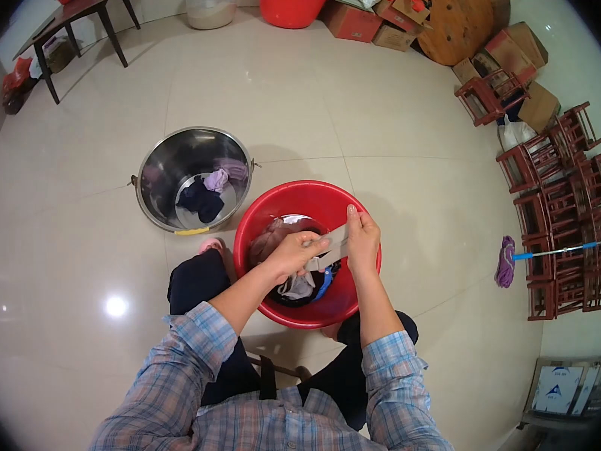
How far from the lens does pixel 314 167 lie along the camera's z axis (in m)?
0.999

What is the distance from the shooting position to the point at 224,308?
12.87 inches

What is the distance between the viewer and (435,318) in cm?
107.8

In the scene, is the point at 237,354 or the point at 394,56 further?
the point at 394,56

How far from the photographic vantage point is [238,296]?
34.6 centimetres

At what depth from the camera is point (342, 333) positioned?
2.436 feet

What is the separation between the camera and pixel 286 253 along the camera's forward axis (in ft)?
1.298

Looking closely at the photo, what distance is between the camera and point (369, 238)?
0.390m

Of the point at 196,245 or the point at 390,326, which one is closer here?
the point at 390,326

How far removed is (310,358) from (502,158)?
232.7 cm

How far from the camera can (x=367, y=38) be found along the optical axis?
1.356 meters

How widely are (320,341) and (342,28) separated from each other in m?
1.964

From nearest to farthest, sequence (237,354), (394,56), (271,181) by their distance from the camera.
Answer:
(237,354) < (271,181) < (394,56)

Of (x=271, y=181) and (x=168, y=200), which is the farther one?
(x=271, y=181)

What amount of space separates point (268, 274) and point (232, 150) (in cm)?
41.0

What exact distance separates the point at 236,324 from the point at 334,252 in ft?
0.697

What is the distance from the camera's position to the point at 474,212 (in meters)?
1.306

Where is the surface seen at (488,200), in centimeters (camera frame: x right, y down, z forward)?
(150.3, -20.5, 138.9)

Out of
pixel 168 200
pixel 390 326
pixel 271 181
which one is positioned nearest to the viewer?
pixel 390 326

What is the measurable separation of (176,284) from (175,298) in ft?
0.082

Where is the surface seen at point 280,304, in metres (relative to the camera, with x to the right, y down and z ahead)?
(-0.057, 0.230, 0.651)

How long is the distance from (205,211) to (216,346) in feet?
2.007

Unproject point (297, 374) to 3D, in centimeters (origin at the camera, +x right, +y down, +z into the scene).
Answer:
(-0.8, 53.7, 71.5)
